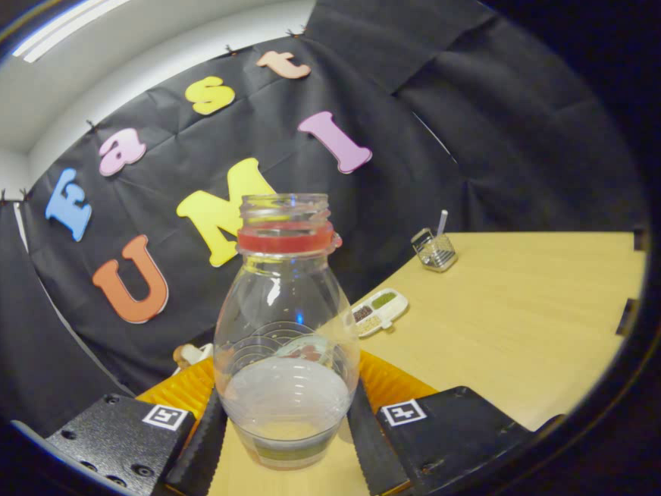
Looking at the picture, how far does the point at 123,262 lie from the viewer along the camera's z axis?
25.67 inches

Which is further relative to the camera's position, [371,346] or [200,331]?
[200,331]

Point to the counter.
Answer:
(519, 326)

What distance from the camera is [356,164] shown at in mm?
854

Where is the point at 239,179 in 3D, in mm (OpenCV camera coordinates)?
(-301, -273, 779)

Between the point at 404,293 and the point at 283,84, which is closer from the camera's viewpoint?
the point at 404,293

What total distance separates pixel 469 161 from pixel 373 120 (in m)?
0.45

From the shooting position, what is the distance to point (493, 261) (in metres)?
0.46

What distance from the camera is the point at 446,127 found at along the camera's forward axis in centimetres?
84.6

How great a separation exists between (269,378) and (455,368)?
1.052 ft

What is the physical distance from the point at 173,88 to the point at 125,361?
4.563ft

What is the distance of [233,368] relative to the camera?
83 millimetres

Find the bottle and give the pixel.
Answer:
[286, 326]

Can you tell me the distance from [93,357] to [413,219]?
4.609ft

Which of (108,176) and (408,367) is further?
(108,176)

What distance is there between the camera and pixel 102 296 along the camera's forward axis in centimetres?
60.9

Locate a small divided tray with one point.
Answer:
(379, 311)

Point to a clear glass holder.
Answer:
(435, 252)

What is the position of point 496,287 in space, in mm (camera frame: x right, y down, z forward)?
(315, 80, 384)

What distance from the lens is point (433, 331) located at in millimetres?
407

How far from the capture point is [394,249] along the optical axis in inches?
33.66
